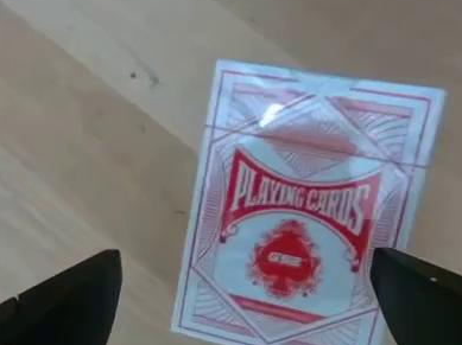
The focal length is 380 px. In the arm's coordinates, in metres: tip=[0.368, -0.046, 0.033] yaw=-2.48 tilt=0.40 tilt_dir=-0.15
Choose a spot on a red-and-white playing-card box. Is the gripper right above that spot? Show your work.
Red-and-white playing-card box: at (302, 213)
Spot straight below the gripper: (251, 256)
Gap right in the image ≈ 0.015 m
Gap up in the image ≈ 0.014 m
Image right, in the arm's axes = (cos(yaw), sin(yaw)) = (cos(-2.48), sin(-2.48)) = (-0.789, -0.614)
Image up, in the arm's axes = (-sin(yaw), cos(yaw)) = (0.614, -0.789)
Move = gap right × image right + gap up × image up = 0.015 × (-0.789, -0.614) + 0.014 × (0.614, -0.789) = (-0.003, -0.020) m
Target = tip + move = (0.368, -0.046) + (-0.003, -0.020) = (0.365, -0.066) m
Length of the move = √((-0.003)² + (-0.020)²) = 0.02022 m
Lined up (within 0.02 m)? 0.02022 ≥ 0.02, so no
